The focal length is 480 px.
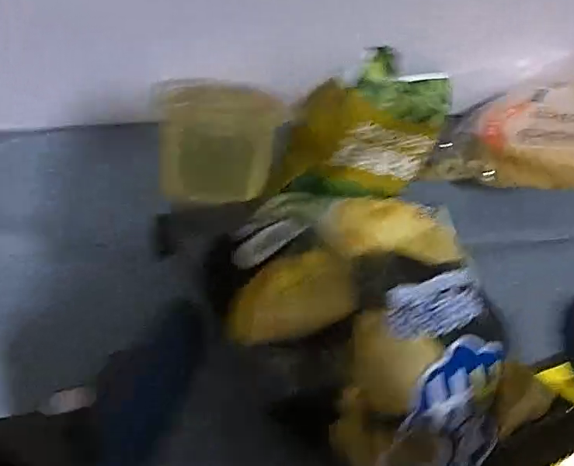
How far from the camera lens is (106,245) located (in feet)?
0.47

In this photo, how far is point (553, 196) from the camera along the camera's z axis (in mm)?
194

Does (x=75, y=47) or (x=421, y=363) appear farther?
(x=75, y=47)

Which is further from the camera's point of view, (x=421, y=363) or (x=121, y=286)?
(x=121, y=286)

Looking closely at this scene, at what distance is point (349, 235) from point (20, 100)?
114 mm

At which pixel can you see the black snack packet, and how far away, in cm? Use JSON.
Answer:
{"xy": [386, 328], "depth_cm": 9.8}

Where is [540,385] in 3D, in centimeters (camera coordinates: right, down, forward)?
(7.0, 4.7, 11.9)

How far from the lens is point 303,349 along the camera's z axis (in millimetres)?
110

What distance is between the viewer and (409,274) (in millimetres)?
109

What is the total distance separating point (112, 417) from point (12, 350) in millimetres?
67

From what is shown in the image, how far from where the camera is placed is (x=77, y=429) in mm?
72

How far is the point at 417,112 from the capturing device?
144 millimetres

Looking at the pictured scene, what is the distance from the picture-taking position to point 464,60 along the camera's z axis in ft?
0.52

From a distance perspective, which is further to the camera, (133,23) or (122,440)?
(133,23)

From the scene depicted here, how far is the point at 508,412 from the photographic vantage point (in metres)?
0.11

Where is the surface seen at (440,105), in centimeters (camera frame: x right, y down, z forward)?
(5.3, -4.4, 15.7)

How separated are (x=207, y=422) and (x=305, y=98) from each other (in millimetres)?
112

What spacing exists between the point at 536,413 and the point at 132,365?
10.6 cm
